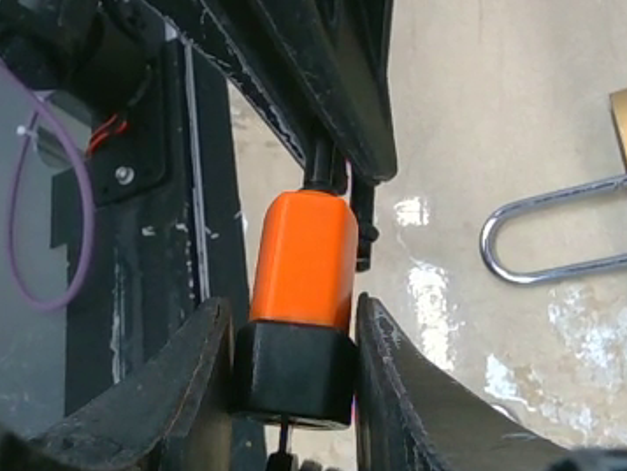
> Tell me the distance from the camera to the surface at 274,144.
18.6 inches
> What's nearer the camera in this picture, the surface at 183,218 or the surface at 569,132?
the surface at 569,132
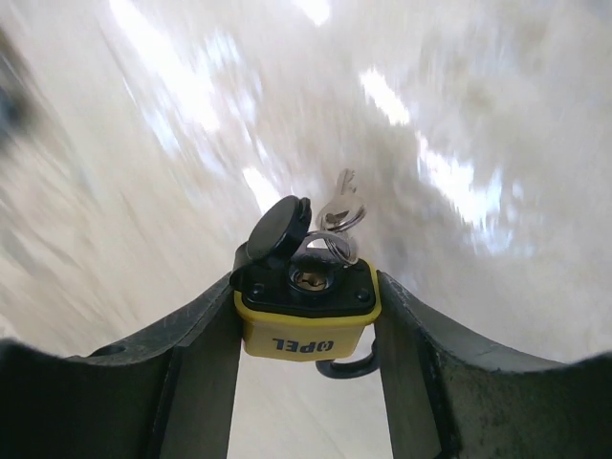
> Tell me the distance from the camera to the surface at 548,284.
8.0 inches
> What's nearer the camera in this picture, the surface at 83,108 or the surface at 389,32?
the surface at 389,32
